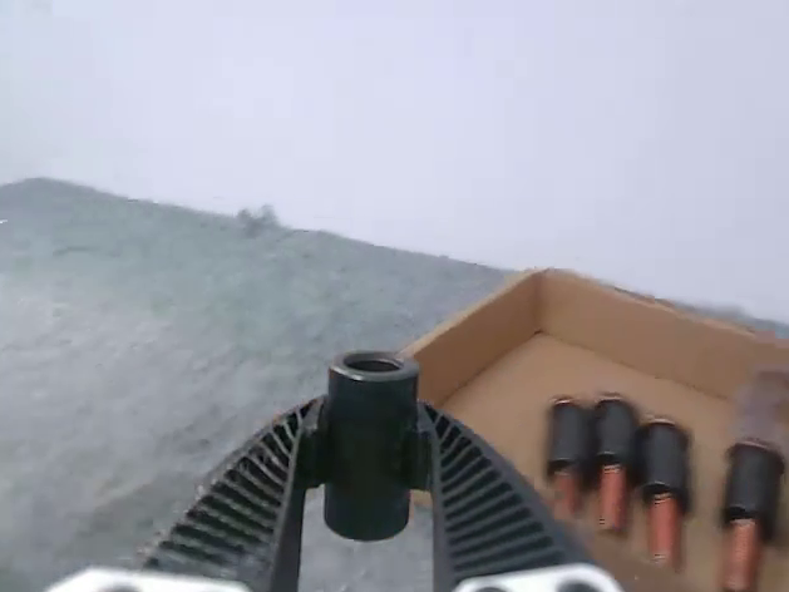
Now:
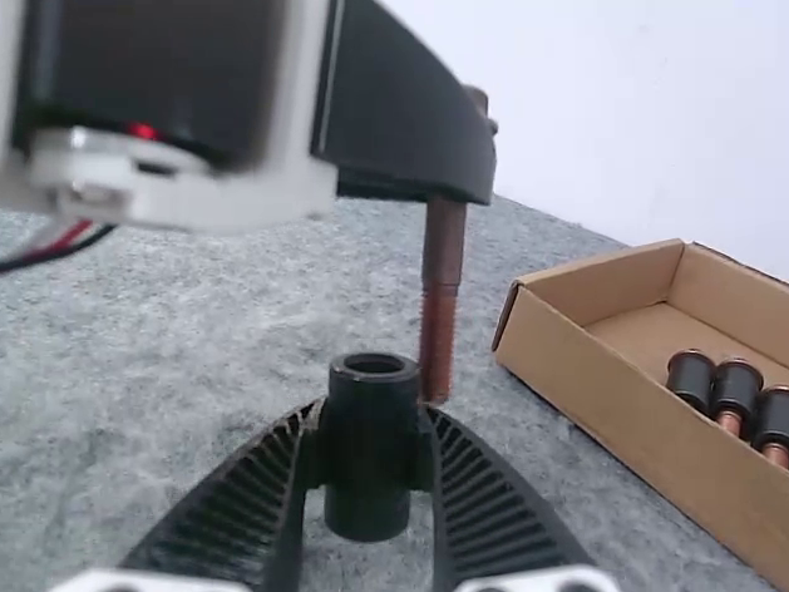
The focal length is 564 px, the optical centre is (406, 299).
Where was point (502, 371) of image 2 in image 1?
hidden
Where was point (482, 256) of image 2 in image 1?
[343, 327]
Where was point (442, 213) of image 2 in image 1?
moved
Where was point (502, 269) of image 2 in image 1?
[365, 337]
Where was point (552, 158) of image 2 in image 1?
[401, 197]
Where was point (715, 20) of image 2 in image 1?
[516, 31]
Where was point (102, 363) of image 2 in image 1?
out of view
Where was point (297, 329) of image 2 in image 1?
[127, 498]
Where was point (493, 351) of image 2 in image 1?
hidden
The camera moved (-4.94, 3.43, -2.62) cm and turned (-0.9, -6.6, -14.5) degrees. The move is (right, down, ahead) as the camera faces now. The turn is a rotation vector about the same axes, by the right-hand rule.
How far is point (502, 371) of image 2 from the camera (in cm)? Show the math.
Same point in image 1: hidden, so can't triangulate
Depth ≈ 26.1 cm
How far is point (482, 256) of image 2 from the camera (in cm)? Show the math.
Same point in image 1: (343, 327)
Lens distortion: small
Without the rotation = (343, 327) rotated by (0.9, 6.6, 14.5) degrees = (404, 310)
Disparity in x = 404 - 482 = -78 px
Pixels from centre = 404 - 406 = -2 px
Depth = (focal length * move right - pixels from centre * move ahead) / disparity = (564 * (-4.94) - (-2) * (-2.62)) / (-78) = (-2786.16 - 5.24) / (-78) = -2791.4 / (-78) = 35.8 cm
